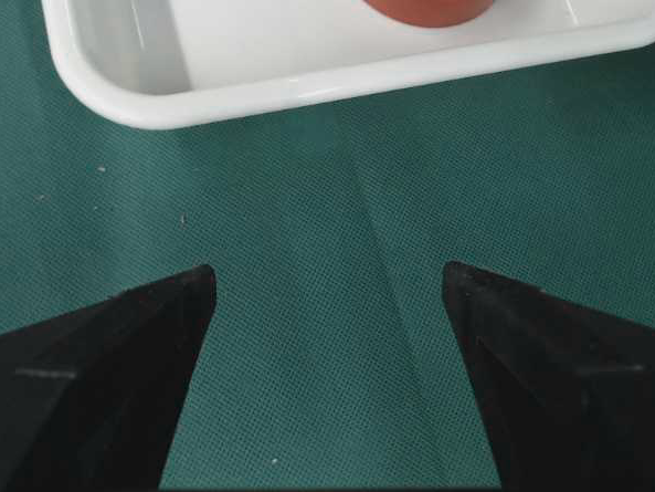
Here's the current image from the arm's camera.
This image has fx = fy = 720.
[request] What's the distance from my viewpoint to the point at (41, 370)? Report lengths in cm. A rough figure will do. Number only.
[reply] 9
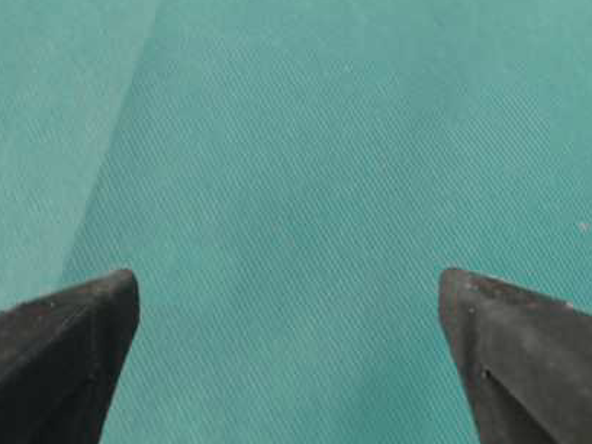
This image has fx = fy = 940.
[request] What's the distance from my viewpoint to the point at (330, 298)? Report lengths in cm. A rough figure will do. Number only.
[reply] 25
